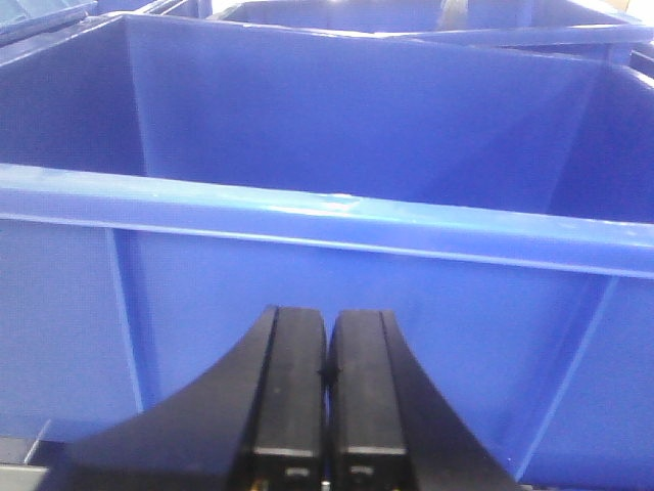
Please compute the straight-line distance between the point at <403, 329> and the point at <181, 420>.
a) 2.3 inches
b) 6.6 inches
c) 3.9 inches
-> b
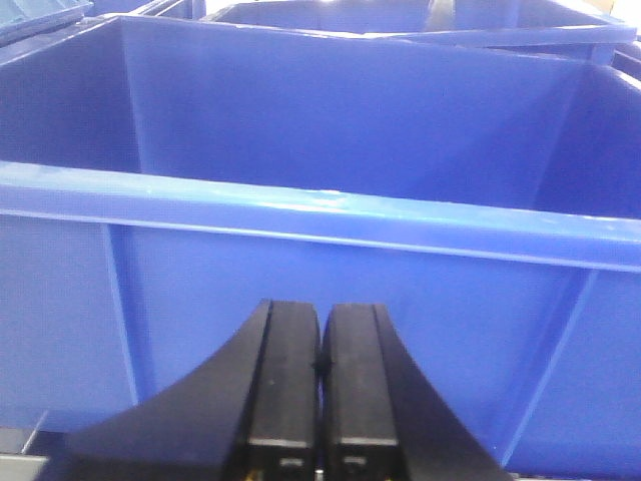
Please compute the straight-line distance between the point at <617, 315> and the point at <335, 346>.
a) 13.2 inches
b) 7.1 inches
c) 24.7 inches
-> b
